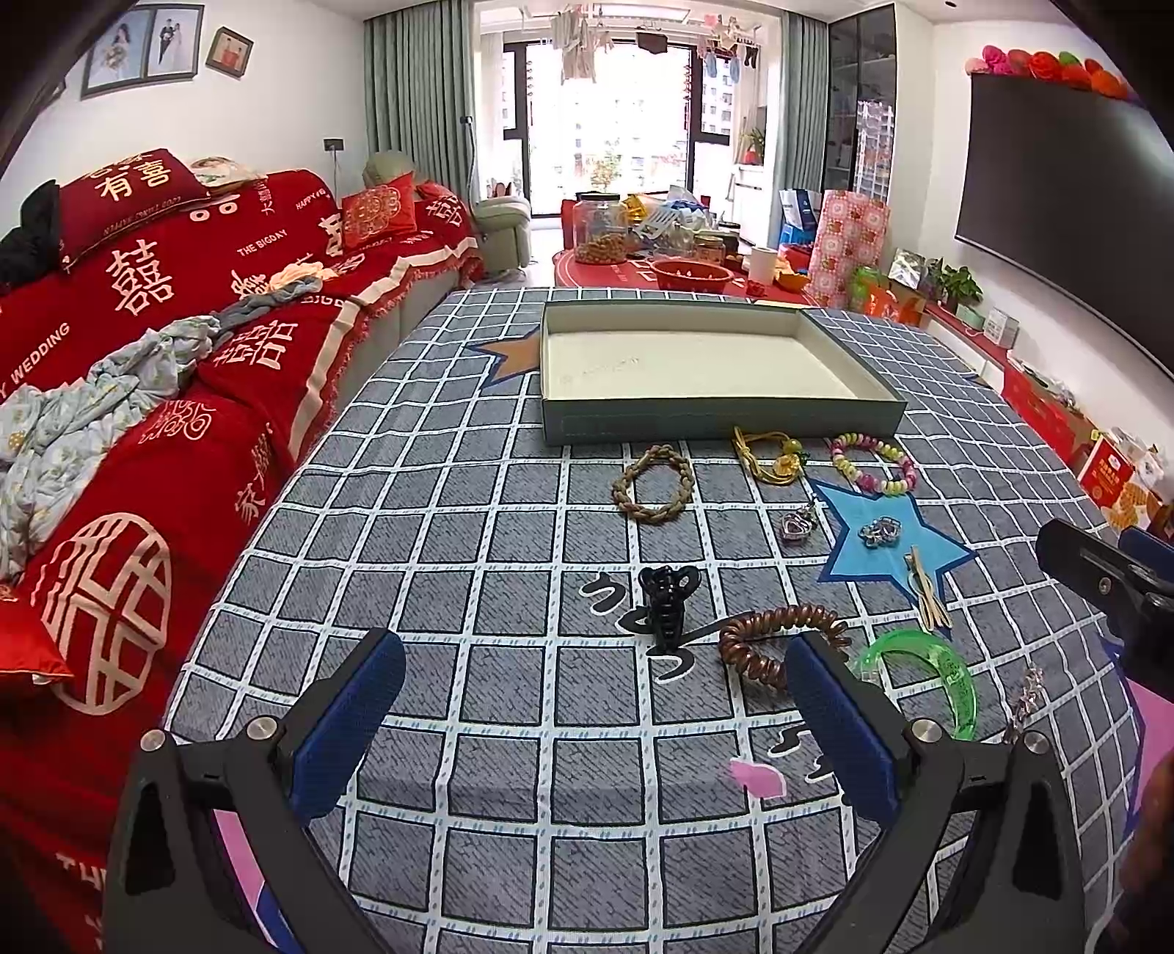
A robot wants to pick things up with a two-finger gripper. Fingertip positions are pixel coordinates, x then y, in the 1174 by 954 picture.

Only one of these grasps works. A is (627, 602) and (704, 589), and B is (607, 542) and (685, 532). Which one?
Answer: A

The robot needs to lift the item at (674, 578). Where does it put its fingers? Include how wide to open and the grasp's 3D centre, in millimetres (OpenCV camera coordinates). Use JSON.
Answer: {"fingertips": [[623, 606], [710, 591]], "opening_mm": 42, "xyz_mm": [35, 44, 203]}

